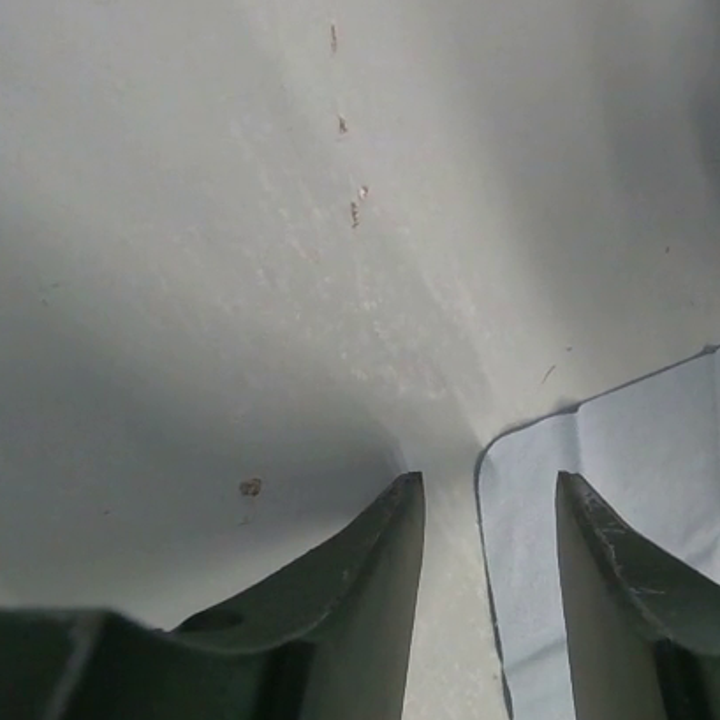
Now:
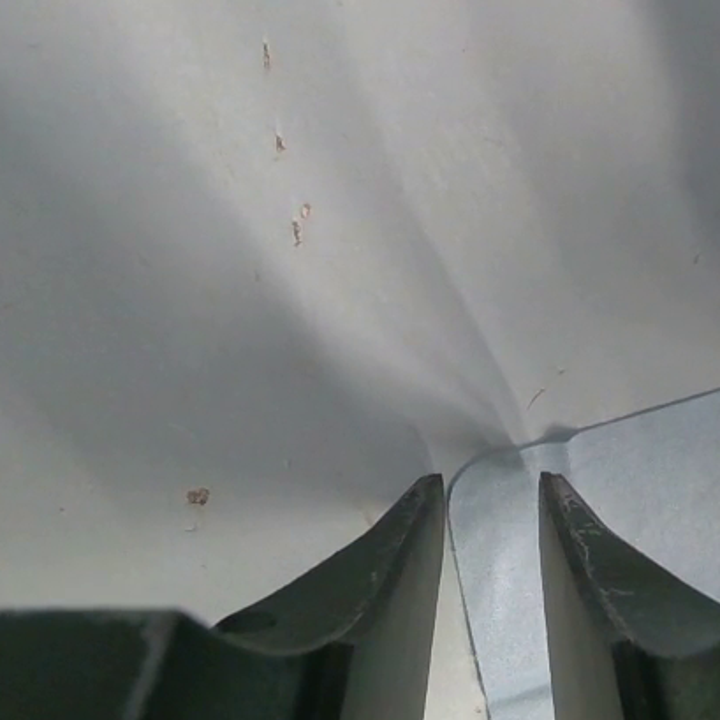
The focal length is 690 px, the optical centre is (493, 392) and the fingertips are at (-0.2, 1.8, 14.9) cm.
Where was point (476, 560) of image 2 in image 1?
[498, 530]
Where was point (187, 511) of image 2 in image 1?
[240, 503]
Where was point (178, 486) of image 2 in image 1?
[232, 479]
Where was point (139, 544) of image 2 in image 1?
[190, 543]
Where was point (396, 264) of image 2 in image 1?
[440, 248]
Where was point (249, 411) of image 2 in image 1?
[303, 396]
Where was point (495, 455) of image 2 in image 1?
[515, 430]
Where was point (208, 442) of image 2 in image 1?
[263, 430]
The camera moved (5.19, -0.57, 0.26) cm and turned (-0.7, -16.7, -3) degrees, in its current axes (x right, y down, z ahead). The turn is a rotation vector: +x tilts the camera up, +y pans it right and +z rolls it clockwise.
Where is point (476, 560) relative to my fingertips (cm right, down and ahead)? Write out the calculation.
In image 1: (498, 530)
Lens distortion: small
With the camera's turn undone = (498, 530) rotated by (0.7, 16.7, 3) degrees = (698, 533)
Parallax in x = 698 - 476 = 222 px
Pixels from centre = 698 - 493 = 205 px
Depth = (focal length · move right - pixels from centre · move ahead) / parallax = (690 · 5.19 - 205 · 0.26) / 222 = (3581.1 - 53.3) / 222 = 3527.8 / 222 = 15.9 cm
Right of the camera = (x - centre x) · depth / focal length = (476 - 493) · 15.9 / 690 = -0.4 cm
Down from the camera = (y - centre y) · depth / focal length = (560 - 392) · 15.9 / 690 = 3.9 cm
From the fingertips = (right, down, depth) - fingertips = (-0.4, 3.9, 15.9) - (-0.2, 1.8, 14.9) = (-0.2, 2.1, 1.0) cm
Would the fingertips close on that exact spot? no
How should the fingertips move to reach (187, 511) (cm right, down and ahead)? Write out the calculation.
In image 1: (240, 503)
Lens distortion: small
With the camera's turn undone = (240, 503) rotated by (0.7, 16.7, 3) degrees = (447, 480)
Parallax in x = 447 - 187 = 260 px
Pixels from centre = 447 - 493 = -46 px
Depth = (focal length · move right - pixels from centre · move ahead) / parallax = (690 · 5.19 - (-46) · 0.26) / 260 = (3581.1 - (-11.96)) / 260 = 3593.06 / 260 = 13.8 cm
Right of the camera = (x - centre x) · depth / focal length = (187 - 493) · 13.8 / 690 = -6.1 cm
Down from the camera = (y - centre y) · depth / focal length = (511 - 392) · 13.8 / 690 = 2.4 cm
From the fingertips = (right, down, depth) - fingertips = (-6.1, 2.4, 13.8) - (-0.2, 1.8, 14.9) = (-5.9, 0.6, -1.1) cm
Would the fingertips close on that exact spot? no
